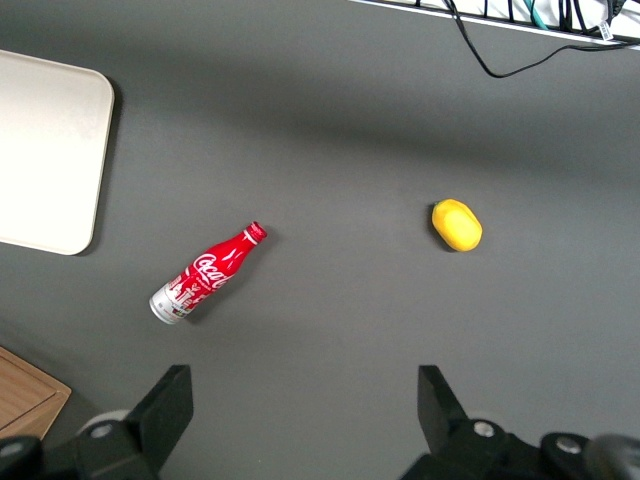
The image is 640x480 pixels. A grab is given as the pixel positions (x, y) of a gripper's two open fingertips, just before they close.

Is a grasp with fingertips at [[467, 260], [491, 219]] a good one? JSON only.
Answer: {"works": false, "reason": "slips"}

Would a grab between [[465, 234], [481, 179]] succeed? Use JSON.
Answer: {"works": false, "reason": "finger_hits_object"}

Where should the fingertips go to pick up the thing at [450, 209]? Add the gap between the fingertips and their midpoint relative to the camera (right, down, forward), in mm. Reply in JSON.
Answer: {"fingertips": [[433, 240], [474, 210]], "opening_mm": 73, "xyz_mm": [188, -22, 561]}

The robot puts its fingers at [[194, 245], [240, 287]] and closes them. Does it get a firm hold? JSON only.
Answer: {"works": true}

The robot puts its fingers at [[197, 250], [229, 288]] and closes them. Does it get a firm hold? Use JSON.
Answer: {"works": true}

